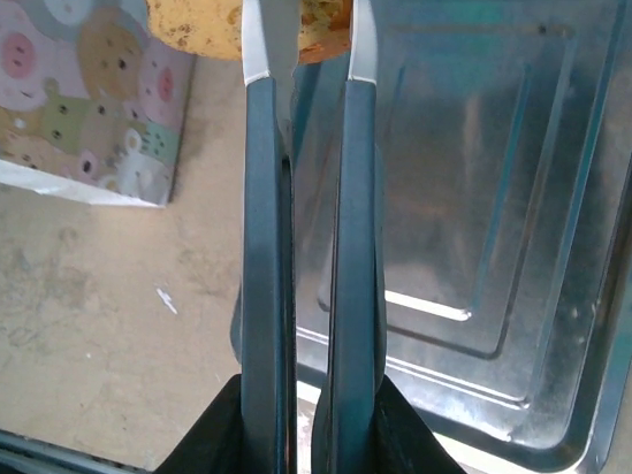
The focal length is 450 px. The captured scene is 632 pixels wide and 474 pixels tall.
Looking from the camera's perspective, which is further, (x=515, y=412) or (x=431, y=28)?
(x=431, y=28)

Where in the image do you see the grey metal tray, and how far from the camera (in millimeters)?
[510, 199], 297 millimeters

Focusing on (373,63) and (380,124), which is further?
(380,124)

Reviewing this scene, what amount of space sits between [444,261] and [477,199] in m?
0.047

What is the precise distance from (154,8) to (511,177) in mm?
232

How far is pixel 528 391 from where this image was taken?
279 millimetres

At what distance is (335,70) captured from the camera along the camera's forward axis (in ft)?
1.180

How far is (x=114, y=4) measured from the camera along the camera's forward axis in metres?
0.328

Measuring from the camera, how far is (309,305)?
0.345 meters

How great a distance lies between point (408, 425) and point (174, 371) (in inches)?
14.23

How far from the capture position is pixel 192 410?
37.8 cm

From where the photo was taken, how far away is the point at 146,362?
0.404 metres

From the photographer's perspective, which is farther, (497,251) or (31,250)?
(31,250)

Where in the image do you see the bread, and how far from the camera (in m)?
(200, 16), 0.180 m

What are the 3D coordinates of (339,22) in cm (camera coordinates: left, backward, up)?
(-0.8, -15.0, 7.1)

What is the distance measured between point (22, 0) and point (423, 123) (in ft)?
0.884

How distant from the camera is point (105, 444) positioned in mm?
412

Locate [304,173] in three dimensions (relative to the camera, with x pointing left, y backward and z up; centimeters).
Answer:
(0.9, -36.0, 5.1)

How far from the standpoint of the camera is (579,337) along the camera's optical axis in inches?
10.68
